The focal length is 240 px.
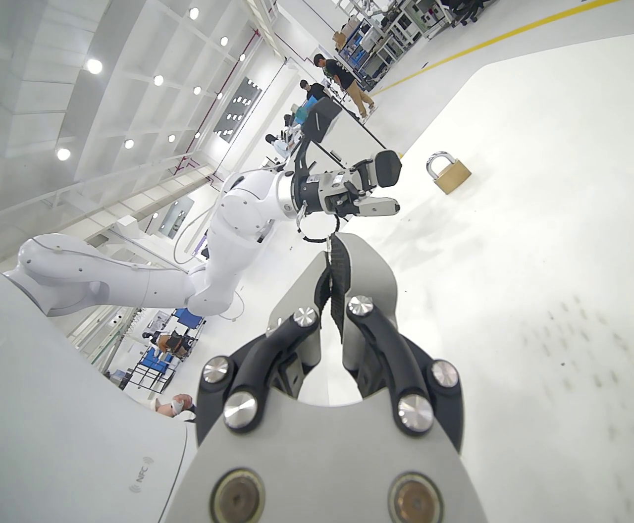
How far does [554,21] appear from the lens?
1412 millimetres

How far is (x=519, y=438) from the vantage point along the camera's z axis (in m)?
0.140

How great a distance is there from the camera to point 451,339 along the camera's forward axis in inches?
8.84

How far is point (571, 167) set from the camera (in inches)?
8.39

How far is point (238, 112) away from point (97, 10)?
3.307 metres

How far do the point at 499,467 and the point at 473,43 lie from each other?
3.680m

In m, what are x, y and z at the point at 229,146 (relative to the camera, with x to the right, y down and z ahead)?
(-2.035, -2.325, 5.532)

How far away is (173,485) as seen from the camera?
9.99 inches

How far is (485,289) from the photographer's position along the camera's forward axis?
8.82 inches

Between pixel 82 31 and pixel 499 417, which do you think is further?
pixel 82 31

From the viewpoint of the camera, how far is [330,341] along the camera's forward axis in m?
0.398

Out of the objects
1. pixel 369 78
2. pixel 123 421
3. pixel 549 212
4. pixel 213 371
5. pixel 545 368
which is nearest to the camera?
pixel 213 371

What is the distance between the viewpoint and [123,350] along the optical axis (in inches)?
164.06

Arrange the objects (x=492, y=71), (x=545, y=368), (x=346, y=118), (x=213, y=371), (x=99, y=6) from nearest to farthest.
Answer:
(x=213, y=371)
(x=545, y=368)
(x=492, y=71)
(x=346, y=118)
(x=99, y=6)

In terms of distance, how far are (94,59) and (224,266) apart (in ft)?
13.630

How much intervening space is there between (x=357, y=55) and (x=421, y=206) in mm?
6225

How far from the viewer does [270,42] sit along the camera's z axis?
519.8 centimetres

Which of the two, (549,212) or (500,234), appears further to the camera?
(500,234)

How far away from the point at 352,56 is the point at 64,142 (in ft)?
18.036

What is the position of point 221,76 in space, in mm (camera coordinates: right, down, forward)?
(-2151, -3842, 5241)

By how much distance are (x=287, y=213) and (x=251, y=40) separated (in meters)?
6.783

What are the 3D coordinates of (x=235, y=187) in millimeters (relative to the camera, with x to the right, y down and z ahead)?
(-132, -95, 385)

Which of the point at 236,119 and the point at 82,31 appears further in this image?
the point at 236,119
